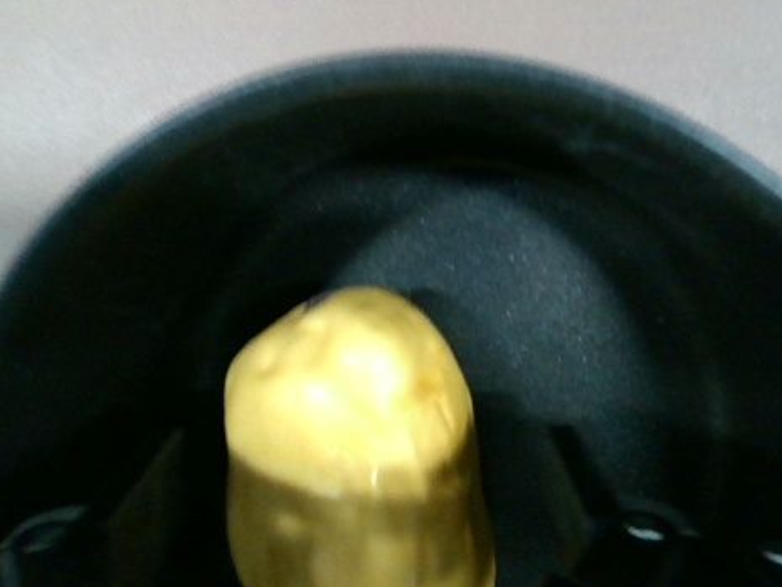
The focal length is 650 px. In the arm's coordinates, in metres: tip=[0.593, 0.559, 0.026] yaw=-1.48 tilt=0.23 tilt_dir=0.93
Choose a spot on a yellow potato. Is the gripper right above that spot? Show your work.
Yellow potato: pixel (355, 421)
Going straight down, the gripper lands at: (364, 443)
Gap right in the image: about 0.005 m
Gap up in the image: about 0.015 m
Image right, in the arm's axes = (cos(yaw), sin(yaw)) = (cos(-1.48), sin(-1.48)) = (0.091, -0.996)
Image up, in the arm's axes = (-sin(yaw), cos(yaw)) = (0.996, 0.091)
Move = gap right * image right + gap up * image up = 0.005 * (0.091, -0.996) + 0.015 * (0.996, 0.091) = (0.015, -0.004) m
New position = tip + move = (0.593, 0.559) + (0.015, -0.004) = (0.608, 0.555) m
Distance to move = sqrt(0.015^2 + (-0.004)^2) = 0.016 m
Lined up (within 0.02 m)? 0.016 < 0.02, so yes
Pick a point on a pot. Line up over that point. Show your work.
Pot: pixel (671, 306)
Going straight down, the gripper lands at: (364, 443)
Gap right in the image: about 0.078 m
Gap up in the image: about 0.033 m
Image right, in the arm's axes = (cos(yaw), sin(yaw)) = (cos(-1.48), sin(-1.48)) = (0.091, -0.996)
Image up, in the arm's axes = (-sin(yaw), cos(yaw)) = (0.996, 0.091)
Move = gap right * image right + gap up * image up = 0.078 * (0.091, -0.996) + 0.033 * (0.996, 0.091) = (0.040, -0.075) m
New position = tip + move = (0.593, 0.559) + (0.040, -0.075) = (0.633, 0.484) m
Distance to move = sqrt(0.040^2 + (-0.075)^2) = 0.085 m
Lined up to begin with (within 0.02 m)? 0.085 >= 0.02, so no
